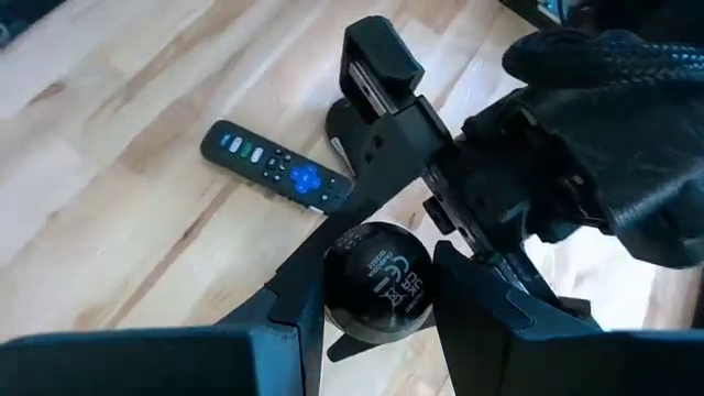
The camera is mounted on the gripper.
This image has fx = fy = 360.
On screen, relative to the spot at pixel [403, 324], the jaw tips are higher.
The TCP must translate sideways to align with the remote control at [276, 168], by 2.9 in left.
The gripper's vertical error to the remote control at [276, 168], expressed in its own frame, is 1.1 in down.
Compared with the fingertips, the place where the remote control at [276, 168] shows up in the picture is higher.
